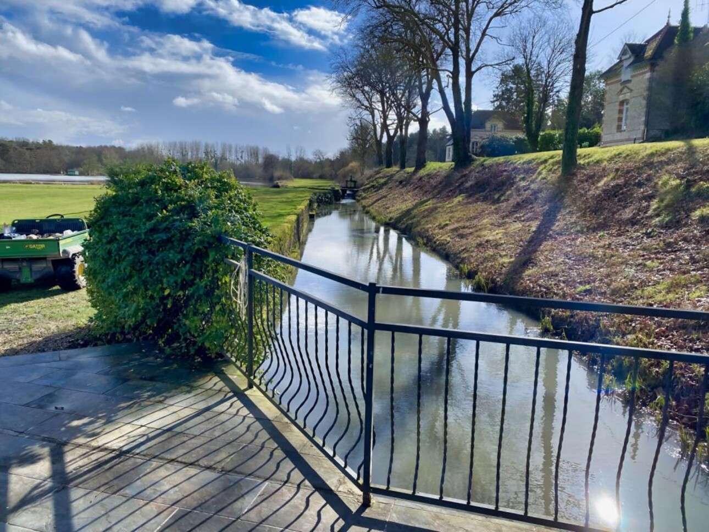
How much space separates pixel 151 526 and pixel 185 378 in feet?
5.44

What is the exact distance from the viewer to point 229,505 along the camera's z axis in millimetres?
2166

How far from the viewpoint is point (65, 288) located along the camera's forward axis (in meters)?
7.45

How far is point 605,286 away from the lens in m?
6.82

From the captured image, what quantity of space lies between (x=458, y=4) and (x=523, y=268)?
14.8 m

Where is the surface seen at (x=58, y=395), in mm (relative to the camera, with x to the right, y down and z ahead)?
(-2094, 916, 3240)

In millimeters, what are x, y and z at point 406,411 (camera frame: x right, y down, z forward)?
(492, 1381, 4336)

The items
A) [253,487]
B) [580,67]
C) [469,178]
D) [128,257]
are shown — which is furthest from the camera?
[469,178]

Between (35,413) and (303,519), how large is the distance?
2051 millimetres

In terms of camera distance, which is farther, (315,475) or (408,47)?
(408,47)

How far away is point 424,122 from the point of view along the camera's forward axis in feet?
99.5

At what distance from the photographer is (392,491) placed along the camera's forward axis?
2.26 m

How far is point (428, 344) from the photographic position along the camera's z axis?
20.5ft

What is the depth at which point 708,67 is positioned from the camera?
55.1 ft

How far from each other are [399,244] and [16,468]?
13.7m

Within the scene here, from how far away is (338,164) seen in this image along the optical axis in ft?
214

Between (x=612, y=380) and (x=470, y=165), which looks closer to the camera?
(x=612, y=380)

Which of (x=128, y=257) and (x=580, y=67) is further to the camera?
(x=580, y=67)

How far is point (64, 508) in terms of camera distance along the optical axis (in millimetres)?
2109

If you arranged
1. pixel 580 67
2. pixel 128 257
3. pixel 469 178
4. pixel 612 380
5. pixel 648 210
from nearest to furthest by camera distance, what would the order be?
pixel 128 257
pixel 612 380
pixel 648 210
pixel 580 67
pixel 469 178

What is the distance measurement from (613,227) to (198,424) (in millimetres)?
8459

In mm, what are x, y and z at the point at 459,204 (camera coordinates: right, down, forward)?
(3872, -2287, 16938)

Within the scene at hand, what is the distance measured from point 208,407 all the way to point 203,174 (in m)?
2.44
